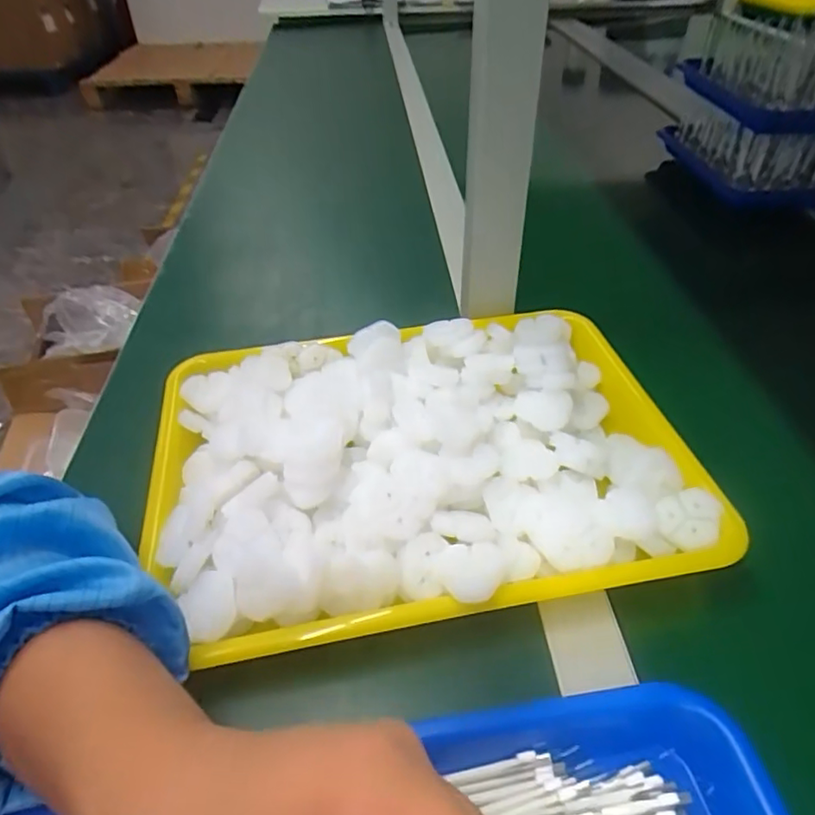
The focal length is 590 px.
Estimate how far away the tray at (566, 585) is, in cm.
37.8
